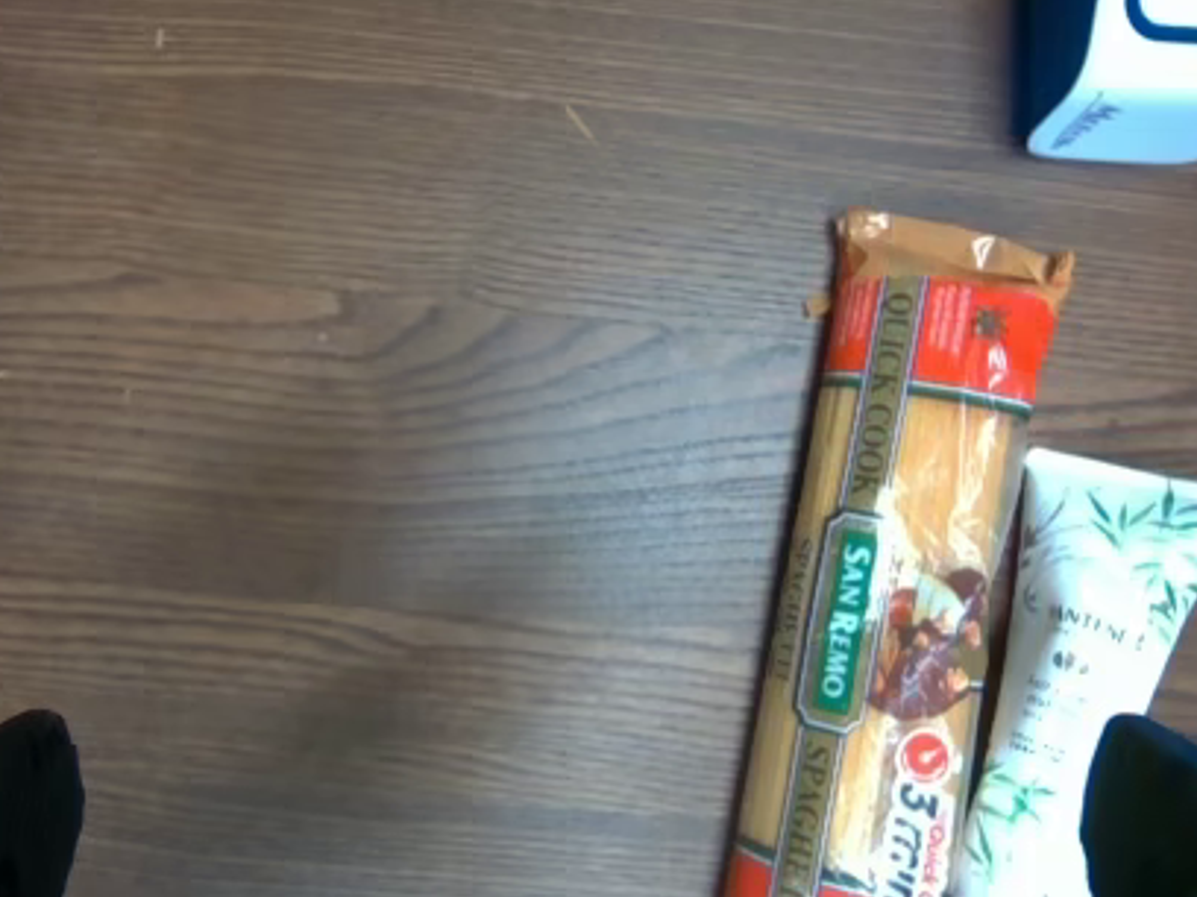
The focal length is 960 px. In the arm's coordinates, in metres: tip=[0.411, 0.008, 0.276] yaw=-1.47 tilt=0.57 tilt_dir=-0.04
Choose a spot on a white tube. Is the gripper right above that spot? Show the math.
White tube: at (1125, 529)
Where the gripper would land: (503, 590)
Error right in the image ≈ 0.234 m
Error up in the image ≈ 0.027 m
Image right, in the arm's axes = (cos(yaw), sin(yaw)) = (cos(-1.47), sin(-1.47)) = (0.101, -0.995)
Image up, in the arm's axes = (-sin(yaw), cos(yaw)) = (0.995, 0.101)
Move = error right · image right + error up · image up = 0.234 · (0.101, -0.995) + 0.027 · (0.995, 0.101) = (0.050, -0.230) m
Target = tip + move = (0.411, 0.008) + (0.050, -0.230) = (0.461, -0.222) m
Length of the move = √(0.050² + (-0.230)²) = 0.235 m
Lined up (within 0.02 m)? 0.235 ≥ 0.02, so no
